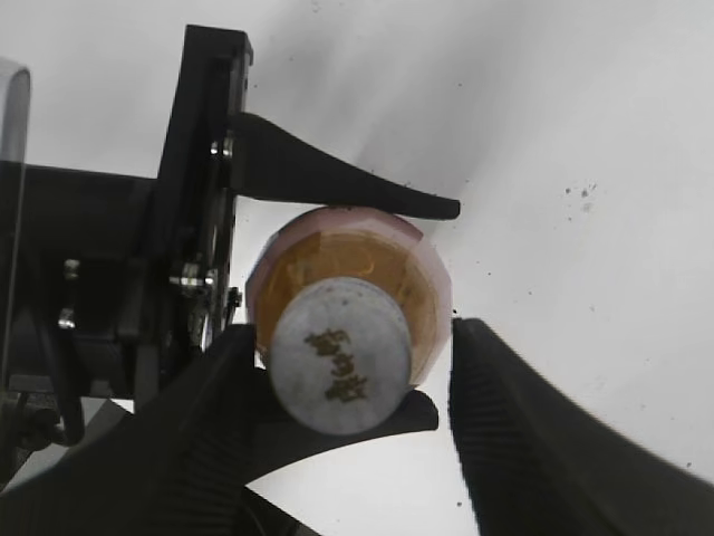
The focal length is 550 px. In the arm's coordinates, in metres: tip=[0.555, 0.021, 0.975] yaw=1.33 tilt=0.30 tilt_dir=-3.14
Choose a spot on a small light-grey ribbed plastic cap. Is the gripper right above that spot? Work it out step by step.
Small light-grey ribbed plastic cap: pixel (340, 353)
Spot straight below the gripper: (354, 362)
Gap right in the picture ≈ -0.002 m
Gap up in the picture ≈ 0.007 m
Picture right, in the arm's axes = (cos(yaw), sin(yaw)) = (cos(1.33), sin(1.33)) = (0.238, 0.971)
Picture up, in the arm's axes = (-sin(yaw), cos(yaw)) = (-0.971, 0.238)
Move = gap right × picture right + gap up × picture up = -0.002 × (0.238, 0.971) + 0.007 × (-0.971, 0.238) = (-0.007, 0.000) m
New position = tip + move = (0.555, 0.021) + (-0.007, 0.000) = (0.548, 0.021) m
Length of the move = √((-0.007)² + 0.000²) = 0.007 m
Lined up (within 0.02 m)? 0.007 < 0.02, so yes
